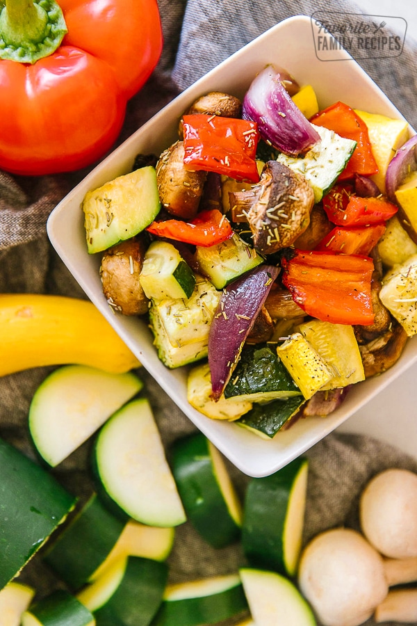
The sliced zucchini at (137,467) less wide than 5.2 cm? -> yes
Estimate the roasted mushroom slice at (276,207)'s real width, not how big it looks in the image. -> 3.5 cm
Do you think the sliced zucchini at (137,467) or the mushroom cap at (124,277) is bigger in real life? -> the sliced zucchini
